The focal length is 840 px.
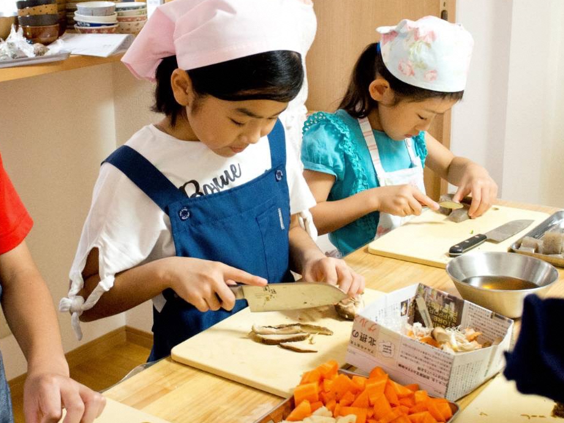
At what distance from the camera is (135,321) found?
129 inches

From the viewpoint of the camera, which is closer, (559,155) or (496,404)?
(496,404)

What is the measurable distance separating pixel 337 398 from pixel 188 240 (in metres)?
0.56

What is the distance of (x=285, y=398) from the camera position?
116 cm

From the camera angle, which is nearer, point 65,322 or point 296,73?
point 296,73

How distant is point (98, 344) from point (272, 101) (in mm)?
1959

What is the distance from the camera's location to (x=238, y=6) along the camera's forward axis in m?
1.42

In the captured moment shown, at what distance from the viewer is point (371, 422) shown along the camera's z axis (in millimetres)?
1043

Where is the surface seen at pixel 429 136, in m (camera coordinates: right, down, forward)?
(0.42, -0.21, 2.46)

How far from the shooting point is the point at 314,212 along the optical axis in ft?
6.75

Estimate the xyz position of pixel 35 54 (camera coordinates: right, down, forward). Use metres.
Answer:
(-0.72, -0.46, 2.45)

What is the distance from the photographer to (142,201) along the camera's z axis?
1.54 m

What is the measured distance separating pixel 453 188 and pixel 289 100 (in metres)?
2.27

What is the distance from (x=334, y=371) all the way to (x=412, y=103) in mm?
1106

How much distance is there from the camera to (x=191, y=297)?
54.1 inches

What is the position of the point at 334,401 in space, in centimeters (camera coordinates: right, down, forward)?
(7, 25, 109)

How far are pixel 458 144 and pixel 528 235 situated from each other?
2.00 meters

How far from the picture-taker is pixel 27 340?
129 centimetres

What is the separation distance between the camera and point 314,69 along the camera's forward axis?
13.4ft

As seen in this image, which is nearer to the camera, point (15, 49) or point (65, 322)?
point (15, 49)

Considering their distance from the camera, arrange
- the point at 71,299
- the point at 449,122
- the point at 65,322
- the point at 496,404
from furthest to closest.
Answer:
the point at 449,122
the point at 65,322
the point at 71,299
the point at 496,404

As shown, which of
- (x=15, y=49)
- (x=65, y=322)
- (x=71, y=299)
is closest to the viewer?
(x=71, y=299)

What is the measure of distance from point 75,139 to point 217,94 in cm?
158
